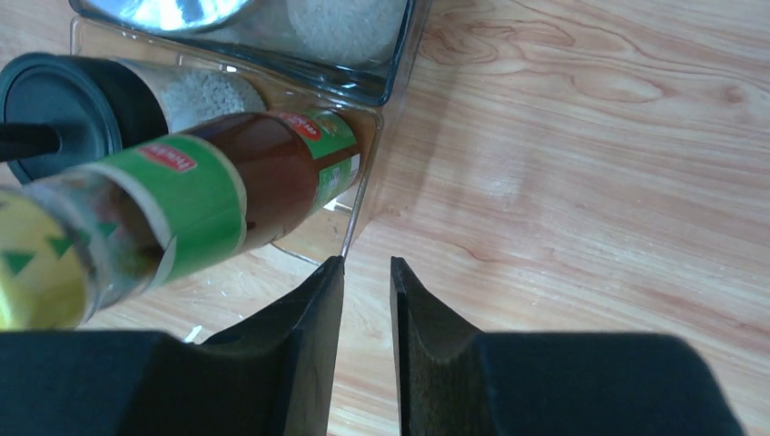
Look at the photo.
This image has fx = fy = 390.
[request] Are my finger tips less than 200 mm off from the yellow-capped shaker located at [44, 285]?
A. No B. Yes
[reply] B
